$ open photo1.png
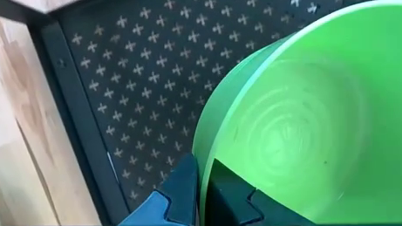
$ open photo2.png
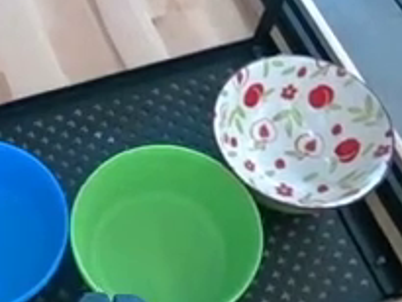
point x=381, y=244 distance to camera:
47.9 centimeters.
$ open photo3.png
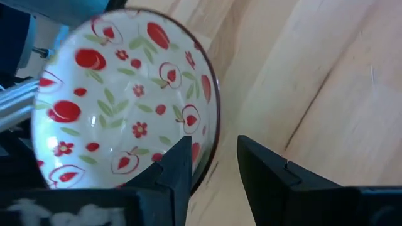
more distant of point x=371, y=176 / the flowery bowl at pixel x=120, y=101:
The flowery bowl at pixel x=120, y=101.
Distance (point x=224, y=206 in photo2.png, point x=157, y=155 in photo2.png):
5.6 centimeters.
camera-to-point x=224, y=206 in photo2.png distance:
43.7 centimeters.
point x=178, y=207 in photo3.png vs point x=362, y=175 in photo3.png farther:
Point x=362, y=175 in photo3.png.
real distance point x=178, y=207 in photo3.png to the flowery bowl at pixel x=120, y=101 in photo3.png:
11.4 centimeters.
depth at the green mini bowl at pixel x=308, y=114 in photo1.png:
13.9 centimeters.
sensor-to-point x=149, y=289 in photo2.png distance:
42.5 centimeters.
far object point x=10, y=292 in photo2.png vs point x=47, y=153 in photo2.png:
Point x=47, y=153 in photo2.png.
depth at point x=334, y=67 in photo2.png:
48.3 centimeters.
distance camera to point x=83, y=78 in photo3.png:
14.2 centimeters.
